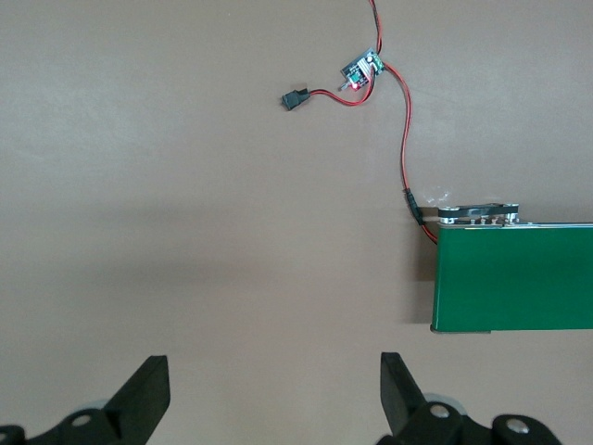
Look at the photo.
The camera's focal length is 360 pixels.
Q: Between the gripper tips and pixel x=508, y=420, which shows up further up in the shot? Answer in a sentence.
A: The gripper tips are further up in the shot.
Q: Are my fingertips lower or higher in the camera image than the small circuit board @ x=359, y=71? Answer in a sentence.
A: The fingertips are lower in the camera image.
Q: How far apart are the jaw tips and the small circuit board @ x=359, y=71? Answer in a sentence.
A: Measured from the fingertips, the small circuit board @ x=359, y=71 is 43.7cm away.
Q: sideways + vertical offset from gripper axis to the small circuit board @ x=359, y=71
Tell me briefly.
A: You'd move 9.2cm right and 24.5cm up.
